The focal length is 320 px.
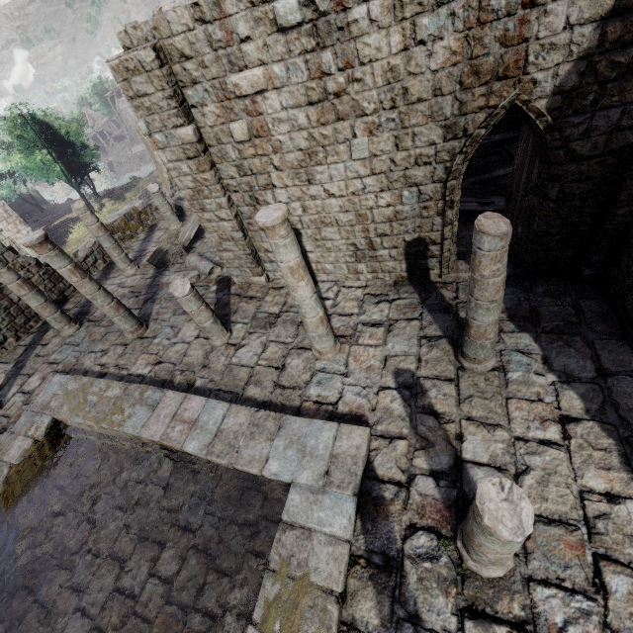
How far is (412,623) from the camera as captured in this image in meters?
4.38

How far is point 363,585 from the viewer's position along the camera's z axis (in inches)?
189

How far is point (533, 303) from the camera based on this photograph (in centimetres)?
747

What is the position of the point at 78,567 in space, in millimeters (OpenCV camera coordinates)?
(-4774, 5032, 6352)

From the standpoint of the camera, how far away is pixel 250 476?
22.0ft

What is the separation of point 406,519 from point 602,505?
2.87 meters

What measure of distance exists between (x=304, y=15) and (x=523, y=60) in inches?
152

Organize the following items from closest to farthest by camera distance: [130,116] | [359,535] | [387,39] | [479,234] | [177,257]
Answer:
[479,234], [359,535], [387,39], [177,257], [130,116]

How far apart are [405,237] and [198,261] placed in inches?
319

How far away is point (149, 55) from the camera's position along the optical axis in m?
6.39

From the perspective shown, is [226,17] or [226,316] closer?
[226,17]

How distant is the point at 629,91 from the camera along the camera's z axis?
5176 mm

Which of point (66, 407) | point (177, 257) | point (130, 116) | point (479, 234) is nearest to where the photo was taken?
point (479, 234)

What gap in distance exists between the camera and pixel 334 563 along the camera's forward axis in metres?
4.81

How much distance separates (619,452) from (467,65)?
274 inches

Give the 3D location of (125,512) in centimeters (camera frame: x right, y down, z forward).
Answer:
(-415, 426, 687)

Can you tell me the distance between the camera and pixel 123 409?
8.05 m

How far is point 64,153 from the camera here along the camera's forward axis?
2609 centimetres

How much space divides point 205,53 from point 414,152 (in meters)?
4.78

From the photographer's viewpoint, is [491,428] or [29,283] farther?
[29,283]

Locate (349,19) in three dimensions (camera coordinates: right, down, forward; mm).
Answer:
(581, -5209, 5547)

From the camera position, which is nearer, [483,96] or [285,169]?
[483,96]

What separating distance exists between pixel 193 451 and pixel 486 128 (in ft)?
29.0
